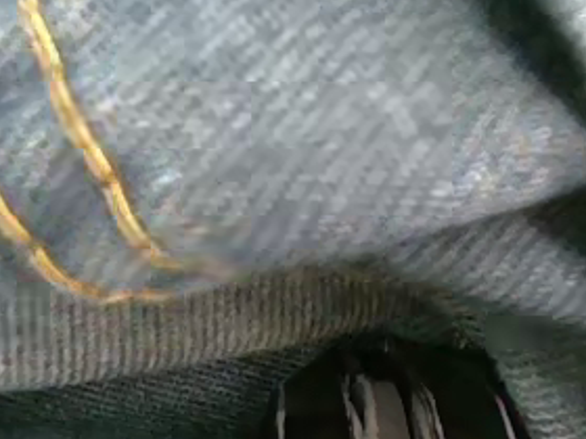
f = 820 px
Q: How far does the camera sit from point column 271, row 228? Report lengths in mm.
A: 61 millimeters
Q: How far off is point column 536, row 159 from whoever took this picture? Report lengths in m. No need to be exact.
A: 0.06 meters
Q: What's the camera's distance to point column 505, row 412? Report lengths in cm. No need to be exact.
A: 7 centimeters
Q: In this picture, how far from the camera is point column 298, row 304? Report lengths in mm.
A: 74 millimeters
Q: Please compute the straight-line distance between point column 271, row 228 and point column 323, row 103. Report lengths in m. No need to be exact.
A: 0.01 meters
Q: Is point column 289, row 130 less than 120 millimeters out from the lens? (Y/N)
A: Y
